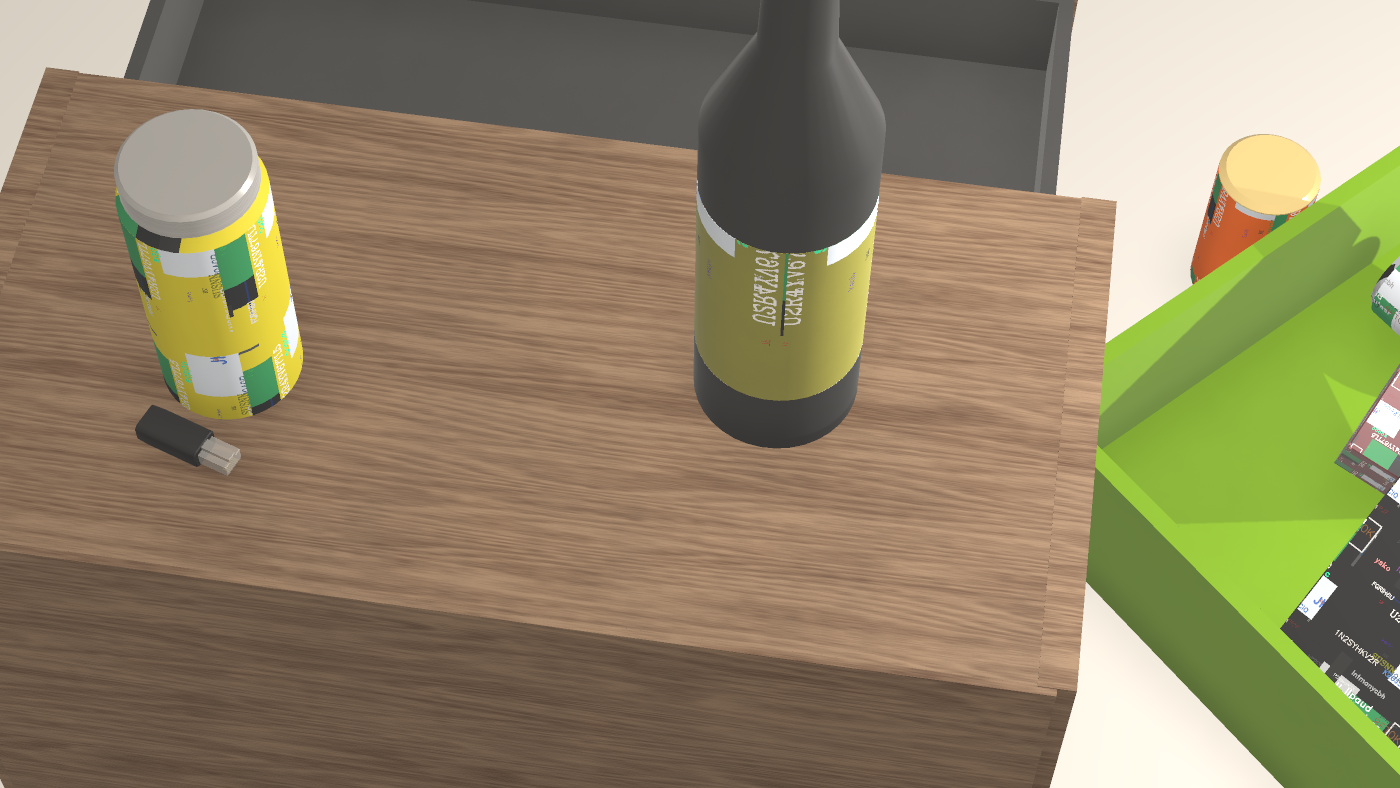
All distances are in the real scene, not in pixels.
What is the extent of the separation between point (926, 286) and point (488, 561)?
25.1 centimetres

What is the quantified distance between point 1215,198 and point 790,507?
657 millimetres

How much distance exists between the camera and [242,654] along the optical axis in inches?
48.97

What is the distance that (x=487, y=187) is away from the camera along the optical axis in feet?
4.284

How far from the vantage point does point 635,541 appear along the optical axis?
3.934 feet

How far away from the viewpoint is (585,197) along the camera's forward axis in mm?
1303

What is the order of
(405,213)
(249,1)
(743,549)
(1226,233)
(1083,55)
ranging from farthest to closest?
(1083,55) > (1226,233) > (249,1) > (405,213) > (743,549)

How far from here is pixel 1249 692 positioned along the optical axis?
161.7 cm

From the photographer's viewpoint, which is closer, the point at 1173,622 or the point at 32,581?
the point at 32,581

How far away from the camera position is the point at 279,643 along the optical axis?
4.031 ft

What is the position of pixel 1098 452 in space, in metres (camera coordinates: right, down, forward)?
(0.241, 0.035, 1.634)

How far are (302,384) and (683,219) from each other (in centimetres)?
19.9

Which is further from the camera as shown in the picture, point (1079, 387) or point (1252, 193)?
point (1252, 193)

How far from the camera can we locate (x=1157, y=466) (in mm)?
1767

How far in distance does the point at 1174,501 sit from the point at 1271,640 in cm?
20.2

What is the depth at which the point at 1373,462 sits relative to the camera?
1657mm

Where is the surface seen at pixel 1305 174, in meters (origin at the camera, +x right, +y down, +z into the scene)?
(0.392, -0.142, 1.750)
